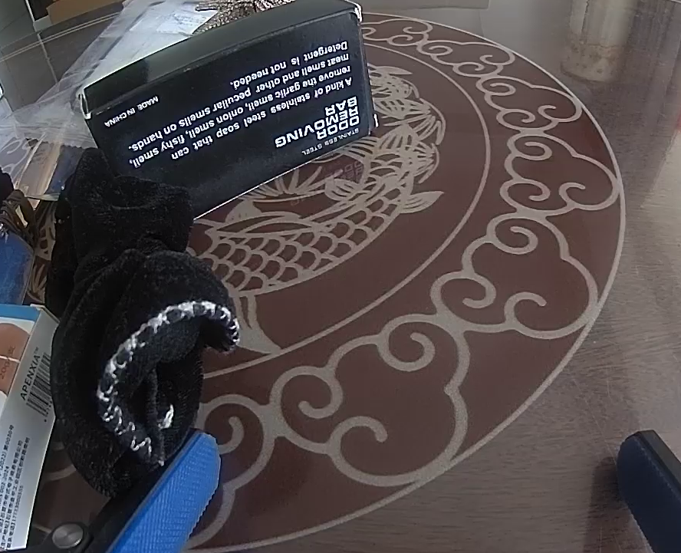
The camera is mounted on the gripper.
- Find the distance between the point at (167, 113) and the camera. (Unit: millimeters) A rough figure will do.
- 142 mm
- From where this photo was taken, how far away is the point at (658, 16)? (Unit: millimeters) A rough figure will do.
- 288 mm
- Please report the distance between the lens and the point at (547, 140). (Unit: millimeters) A rough figure will do.
- 182 mm
- I want the one farther from the camera, the point at (128, 77) or the point at (533, 474).
- the point at (128, 77)
- distance the point at (533, 474) and the point at (658, 16)
(Unit: millimeters) A rough figure will do.
- 394 mm
